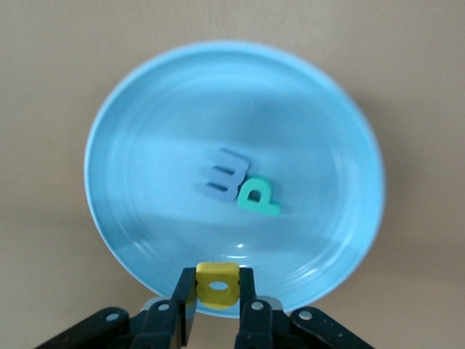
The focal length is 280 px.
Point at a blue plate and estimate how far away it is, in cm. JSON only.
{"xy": [252, 101], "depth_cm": 17.8}
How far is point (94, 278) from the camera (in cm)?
25.5
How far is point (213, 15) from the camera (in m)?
0.169
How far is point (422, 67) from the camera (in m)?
0.168
